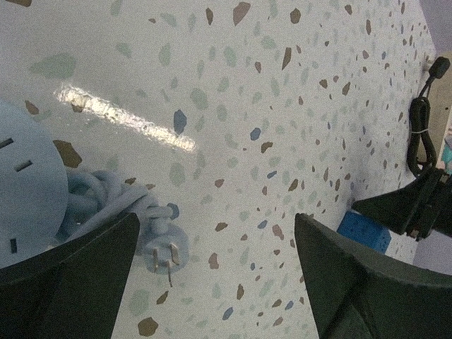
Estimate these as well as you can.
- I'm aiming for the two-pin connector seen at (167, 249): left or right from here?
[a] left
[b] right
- a
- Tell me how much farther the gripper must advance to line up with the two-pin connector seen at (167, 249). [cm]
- 1.2cm
